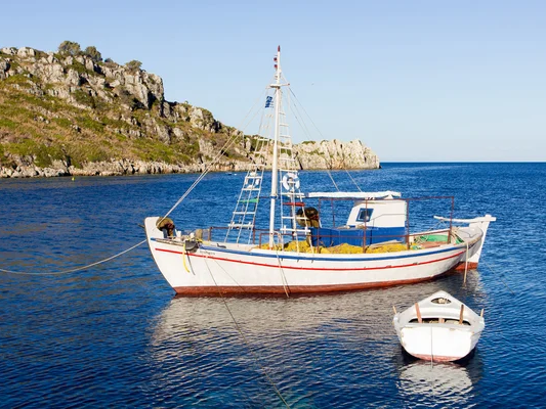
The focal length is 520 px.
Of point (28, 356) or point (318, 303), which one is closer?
point (28, 356)

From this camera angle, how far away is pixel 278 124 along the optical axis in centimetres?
3450

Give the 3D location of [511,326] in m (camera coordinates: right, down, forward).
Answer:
(12.56, 6.45, 26.82)

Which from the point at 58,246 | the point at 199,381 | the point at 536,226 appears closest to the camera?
the point at 199,381

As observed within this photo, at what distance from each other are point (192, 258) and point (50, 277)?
1204 cm

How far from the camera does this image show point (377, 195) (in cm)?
3741

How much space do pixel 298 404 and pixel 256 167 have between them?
1704 centimetres

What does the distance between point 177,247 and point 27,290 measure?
34.3 ft

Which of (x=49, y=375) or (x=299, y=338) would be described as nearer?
(x=49, y=375)

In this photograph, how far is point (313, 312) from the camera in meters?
29.6

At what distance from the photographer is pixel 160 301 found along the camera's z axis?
3182cm

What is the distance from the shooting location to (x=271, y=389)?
1994 centimetres

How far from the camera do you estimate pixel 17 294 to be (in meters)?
32.4

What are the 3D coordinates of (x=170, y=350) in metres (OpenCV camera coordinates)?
(-4.71, 6.72, 23.86)

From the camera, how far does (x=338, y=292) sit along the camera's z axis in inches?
1316

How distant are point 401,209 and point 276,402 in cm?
2312

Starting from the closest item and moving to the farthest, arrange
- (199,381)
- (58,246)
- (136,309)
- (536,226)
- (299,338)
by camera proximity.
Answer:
(199,381)
(299,338)
(136,309)
(58,246)
(536,226)

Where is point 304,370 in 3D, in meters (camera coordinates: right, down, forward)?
(1.33, 6.97, 21.54)

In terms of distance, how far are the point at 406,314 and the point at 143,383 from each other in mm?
12076

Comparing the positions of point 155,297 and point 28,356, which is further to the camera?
point 155,297

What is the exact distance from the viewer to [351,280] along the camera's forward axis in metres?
33.6

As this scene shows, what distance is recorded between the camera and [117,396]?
761 inches

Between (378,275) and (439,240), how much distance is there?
33.4 feet
